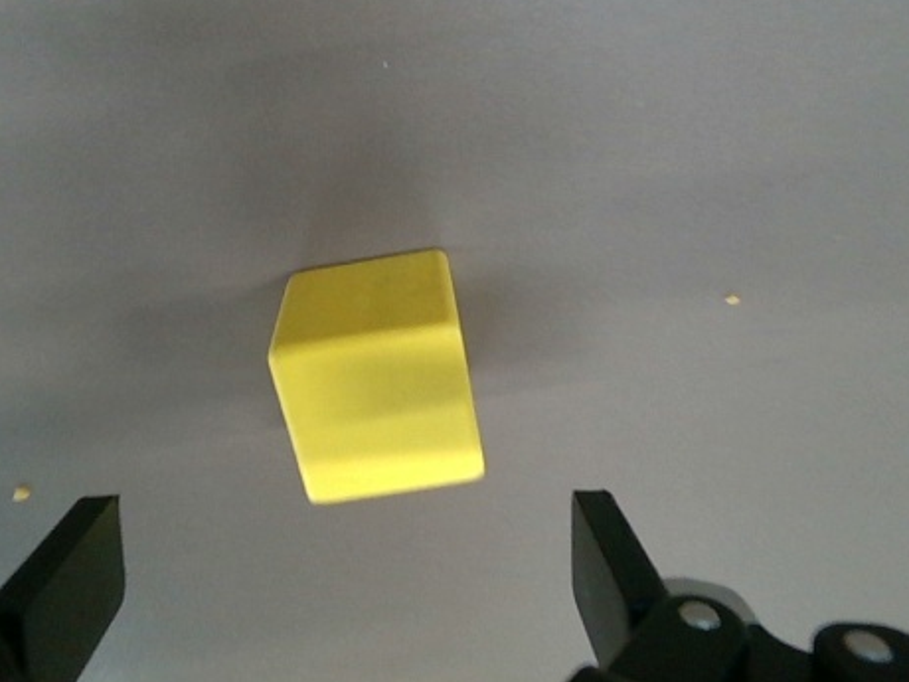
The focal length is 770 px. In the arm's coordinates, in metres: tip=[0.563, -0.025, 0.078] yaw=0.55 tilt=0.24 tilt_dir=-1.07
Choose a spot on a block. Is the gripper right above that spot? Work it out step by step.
Block: pixel (378, 378)
Spot straight below the gripper: (356, 409)
Error right in the image ≈ 0.006 m
Error up in the image ≈ 0.009 m
Image right, in the arm's axes = (cos(yaw), sin(yaw)) = (cos(0.55), sin(0.55)) = (0.853, 0.523)
Image up, in the arm's axes = (-sin(yaw), cos(yaw)) = (-0.523, 0.853)
Move = error right · image right + error up · image up = 0.006 · (0.853, 0.523) + 0.009 · (-0.523, 0.853) = (0.000, 0.011) m
Target = tip + move = (0.563, -0.025) + (0.000, 0.011) = (0.563, -0.014) m
Distance to move = √(0.000² + 0.011²) = 0.011 m
Lined up (within 0.02 m)? 0.011 < 0.02, so yes
